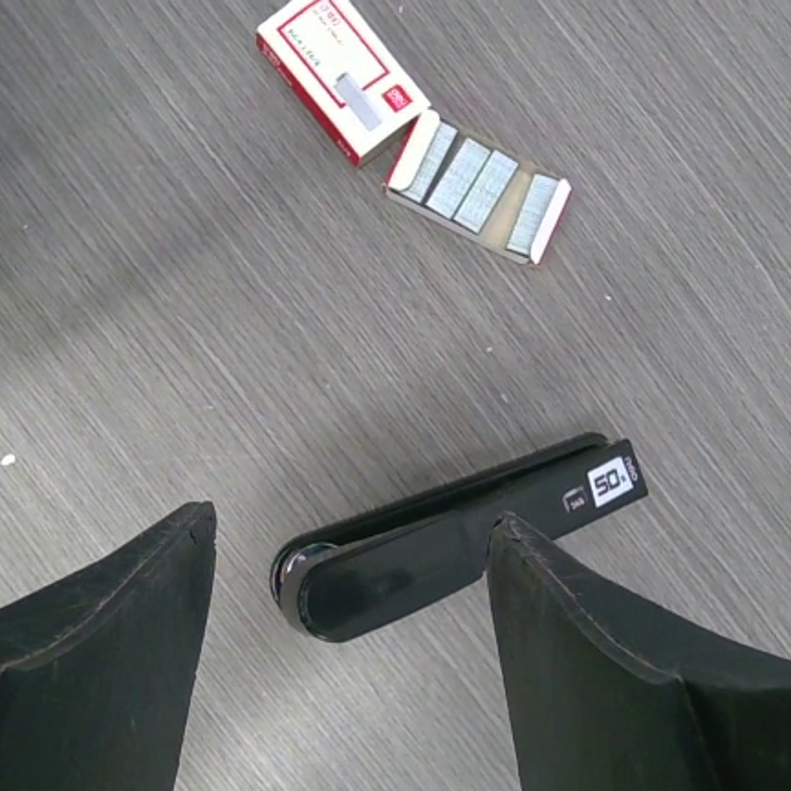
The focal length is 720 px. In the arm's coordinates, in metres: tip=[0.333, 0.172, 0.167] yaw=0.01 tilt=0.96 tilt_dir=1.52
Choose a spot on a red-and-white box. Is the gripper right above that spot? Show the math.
Red-and-white box: pixel (319, 44)
Spot straight below the gripper: (322, 511)
Gap right in the image ~ -0.005 m
Gap up in the image ~ 0.190 m
Image right, in the arm's axes = (cos(yaw), sin(yaw)) = (cos(0.01), sin(0.01)) = (1.000, 0.010)
Image up, in the arm's axes = (-sin(yaw), cos(yaw)) = (-0.010, 1.000)
Move = gap right * image right + gap up * image up = -0.005 * (1.000, 0.010) + 0.190 * (-0.010, 1.000) = (-0.007, 0.190) m
New position = tip + move = (0.333, 0.172) + (-0.007, 0.190) = (0.326, 0.362) m
Distance to move = sqrt((-0.007)**2 + 0.190**2) = 0.190 m
Lined up (within 0.02 m)? 0.190 >= 0.02, so no
